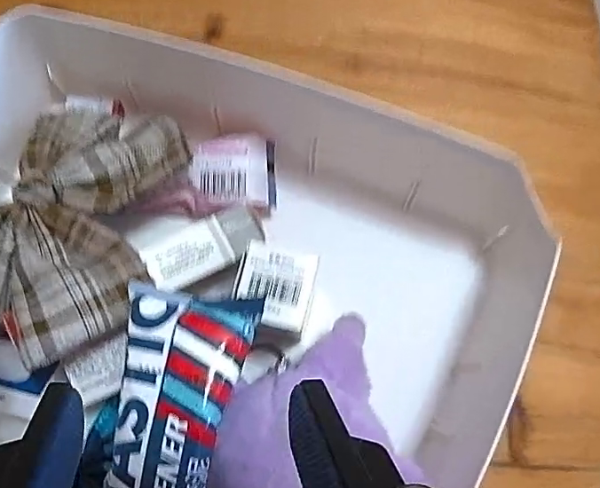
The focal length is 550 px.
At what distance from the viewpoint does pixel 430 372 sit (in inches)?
11.39

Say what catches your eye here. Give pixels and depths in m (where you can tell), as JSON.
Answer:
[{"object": "bow", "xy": [63, 232], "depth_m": 0.249}, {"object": "purple plush toy", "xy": [286, 461]}, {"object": "bin", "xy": [525, 266], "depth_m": 0.267}]

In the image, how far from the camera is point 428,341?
294 mm

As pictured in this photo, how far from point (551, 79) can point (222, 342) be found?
0.286m

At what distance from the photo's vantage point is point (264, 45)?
36.2cm

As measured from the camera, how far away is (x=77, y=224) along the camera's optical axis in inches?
9.90

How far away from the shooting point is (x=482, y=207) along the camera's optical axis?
0.286m

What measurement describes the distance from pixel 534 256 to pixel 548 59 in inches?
6.63

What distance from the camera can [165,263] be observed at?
273 millimetres

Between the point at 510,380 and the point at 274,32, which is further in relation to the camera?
the point at 274,32

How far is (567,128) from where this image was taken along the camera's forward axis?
1.088 feet

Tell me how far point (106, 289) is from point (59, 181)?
0.073 m

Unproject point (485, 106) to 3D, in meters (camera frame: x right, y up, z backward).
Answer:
(0.123, 0.087, -0.334)

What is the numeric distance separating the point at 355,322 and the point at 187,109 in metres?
0.157

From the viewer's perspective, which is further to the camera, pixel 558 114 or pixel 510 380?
pixel 558 114

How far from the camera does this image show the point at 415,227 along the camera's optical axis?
12.17 inches

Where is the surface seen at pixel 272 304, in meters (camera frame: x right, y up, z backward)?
(-0.013, -0.031, -0.278)
